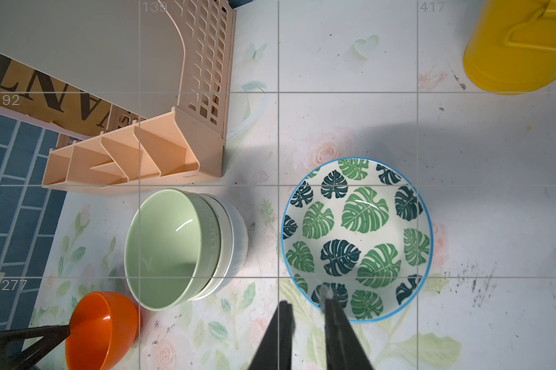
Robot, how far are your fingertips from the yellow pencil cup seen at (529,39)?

0.258 m

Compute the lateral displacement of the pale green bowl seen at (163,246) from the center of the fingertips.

left 0.175 m

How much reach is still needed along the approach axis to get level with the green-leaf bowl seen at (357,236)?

0.115 m

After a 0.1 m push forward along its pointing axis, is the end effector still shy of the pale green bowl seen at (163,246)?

yes

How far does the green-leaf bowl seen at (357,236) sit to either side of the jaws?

right 0.055 m

